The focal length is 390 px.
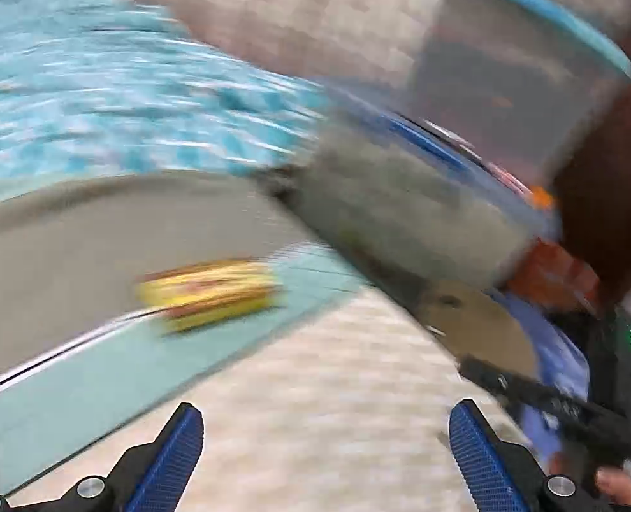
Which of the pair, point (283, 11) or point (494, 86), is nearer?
point (494, 86)

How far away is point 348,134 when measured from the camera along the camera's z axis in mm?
652

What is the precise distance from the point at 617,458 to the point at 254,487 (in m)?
0.281

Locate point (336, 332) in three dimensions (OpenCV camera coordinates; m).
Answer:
(0.022, 0.080, 0.409)

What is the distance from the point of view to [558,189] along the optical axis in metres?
1.236

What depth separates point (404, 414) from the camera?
1.141 ft

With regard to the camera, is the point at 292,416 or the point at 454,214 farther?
the point at 454,214

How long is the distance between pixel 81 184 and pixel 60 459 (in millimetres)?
351

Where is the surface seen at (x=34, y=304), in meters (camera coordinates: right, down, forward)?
(-0.259, 0.034, 0.291)

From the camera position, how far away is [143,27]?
1.259 m

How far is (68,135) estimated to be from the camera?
1.717 ft

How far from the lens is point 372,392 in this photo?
358 mm

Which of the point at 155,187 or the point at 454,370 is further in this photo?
the point at 155,187

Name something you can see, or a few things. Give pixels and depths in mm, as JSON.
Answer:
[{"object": "yellow wrapper", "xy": [210, 293], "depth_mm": 354}, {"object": "cream textured cover", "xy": [314, 487], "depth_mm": 256}, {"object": "blue patterned cloth", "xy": [39, 79], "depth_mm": 740}]

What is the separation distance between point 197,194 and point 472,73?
47.7cm

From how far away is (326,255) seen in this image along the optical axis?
520mm

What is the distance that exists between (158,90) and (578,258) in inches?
53.83

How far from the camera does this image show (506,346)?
60.3 cm
